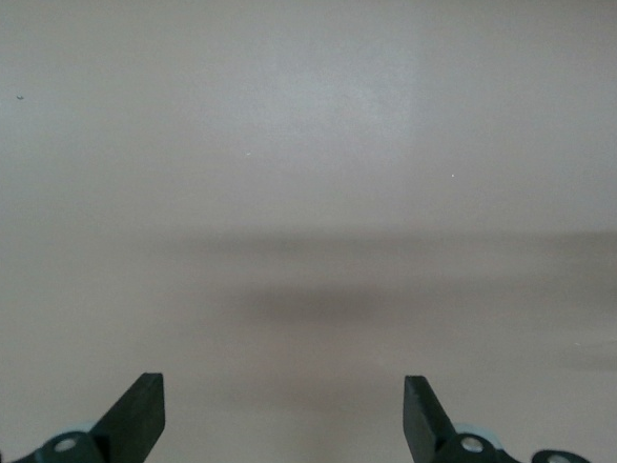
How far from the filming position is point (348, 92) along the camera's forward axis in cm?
52.6

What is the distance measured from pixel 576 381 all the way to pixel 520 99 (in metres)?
0.414

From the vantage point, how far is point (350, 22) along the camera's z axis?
20.08 inches

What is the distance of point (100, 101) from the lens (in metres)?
0.535

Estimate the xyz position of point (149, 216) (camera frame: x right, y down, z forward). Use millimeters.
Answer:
(-219, -21, 561)

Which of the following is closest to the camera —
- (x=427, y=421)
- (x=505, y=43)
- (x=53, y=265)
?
(x=427, y=421)

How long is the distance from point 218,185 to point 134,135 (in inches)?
5.10

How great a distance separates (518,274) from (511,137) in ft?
0.617

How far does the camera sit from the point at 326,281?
0.572 m

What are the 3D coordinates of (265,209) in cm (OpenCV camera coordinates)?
(-5.9, -2.9, 55.6)

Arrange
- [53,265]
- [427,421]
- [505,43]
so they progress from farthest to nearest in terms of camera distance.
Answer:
[53,265] → [505,43] → [427,421]

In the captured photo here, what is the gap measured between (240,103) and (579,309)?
55.1 cm

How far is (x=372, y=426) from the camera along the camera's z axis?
61.0cm

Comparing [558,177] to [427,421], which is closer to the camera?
[427,421]

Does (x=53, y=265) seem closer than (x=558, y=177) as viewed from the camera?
No

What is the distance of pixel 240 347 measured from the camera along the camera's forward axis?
593 mm

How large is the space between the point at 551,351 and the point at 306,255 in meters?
0.382

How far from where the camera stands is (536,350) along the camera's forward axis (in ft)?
1.914

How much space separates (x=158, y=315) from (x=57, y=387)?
19.9 cm

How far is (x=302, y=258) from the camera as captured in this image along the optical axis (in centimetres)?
56.7

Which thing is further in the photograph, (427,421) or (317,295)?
(317,295)

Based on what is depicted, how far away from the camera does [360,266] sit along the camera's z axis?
567 millimetres

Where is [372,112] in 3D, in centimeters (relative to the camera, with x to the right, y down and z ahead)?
(8.4, -15.5, 52.9)
